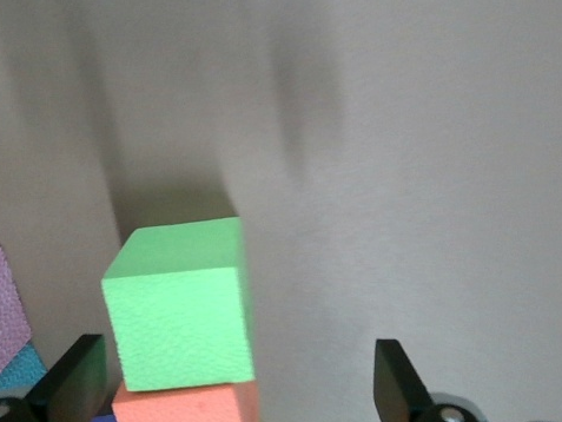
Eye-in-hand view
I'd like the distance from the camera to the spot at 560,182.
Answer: I'd say 0.25 meters.
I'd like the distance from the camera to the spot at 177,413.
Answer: I'd say 0.22 meters.
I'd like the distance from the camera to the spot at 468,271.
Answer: I'd say 0.26 meters.
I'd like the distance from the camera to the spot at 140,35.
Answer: I'd say 0.22 meters.
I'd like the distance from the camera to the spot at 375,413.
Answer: I'd say 0.30 meters.
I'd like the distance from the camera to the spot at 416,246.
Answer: I'd say 0.26 meters.
